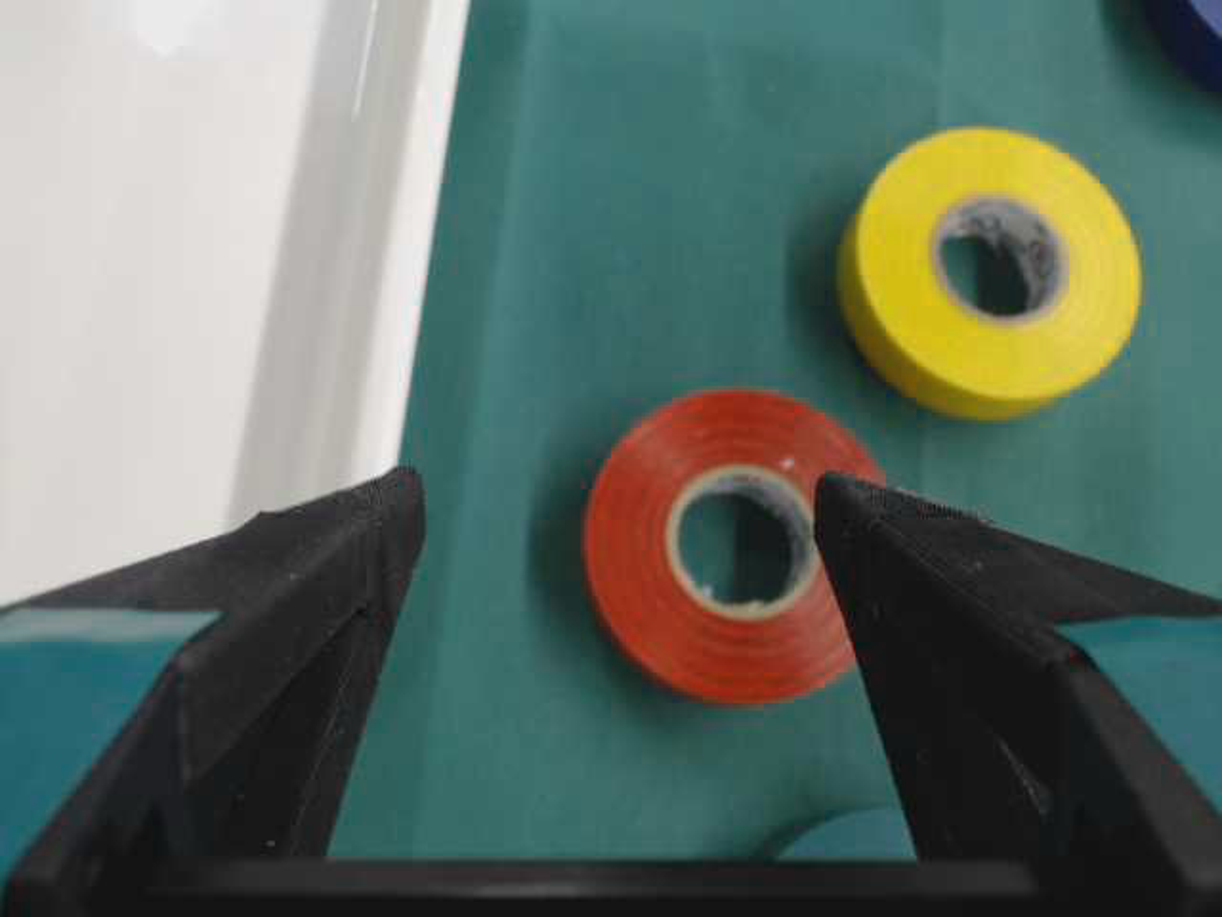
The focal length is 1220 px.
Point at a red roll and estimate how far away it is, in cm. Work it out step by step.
Location: (736, 440)
Edges: (701, 698), (752, 390)
Size in pixels = √((752 − 701)² + (698 − 390)²) = 312 px
Actual size ≈ 7.3 cm
Depth = focal length × actual size ÷ size in pixels = 1220 × 7.3 ÷ 312 = 28.5 cm
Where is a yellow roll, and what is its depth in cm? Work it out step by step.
Location: (1007, 190)
Edges: (884, 172), (1089, 377)
Size in pixels = √((1089 − 884)² + (377 − 172)²) = 290 px
Actual size ≈ 7.2 cm
Depth = focal length × actual size ÷ size in pixels = 1220 × 7.2 ÷ 290 = 30.3 cm
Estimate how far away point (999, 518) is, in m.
0.306
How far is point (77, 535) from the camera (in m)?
0.277
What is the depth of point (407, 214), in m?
0.265
